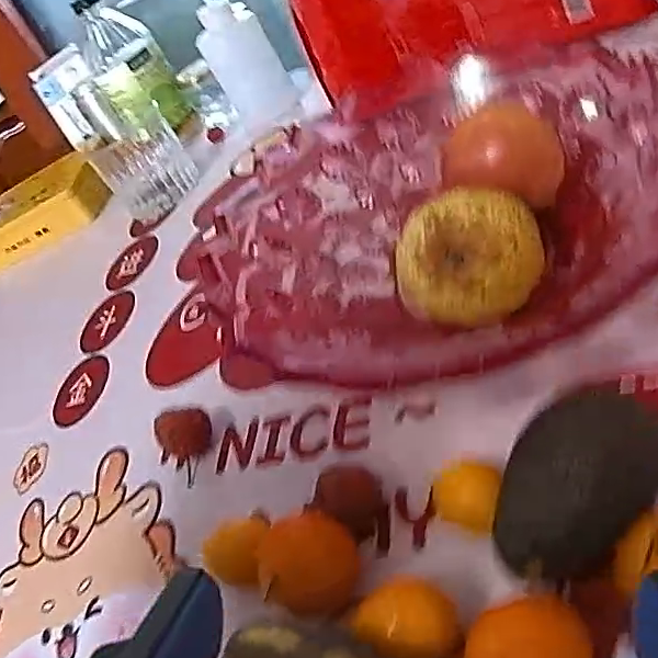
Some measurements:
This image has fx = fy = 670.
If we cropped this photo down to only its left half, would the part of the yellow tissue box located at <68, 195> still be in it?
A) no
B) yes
B) yes
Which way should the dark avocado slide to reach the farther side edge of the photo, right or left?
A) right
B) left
B) left
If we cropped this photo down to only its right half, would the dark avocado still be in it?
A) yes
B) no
A) yes
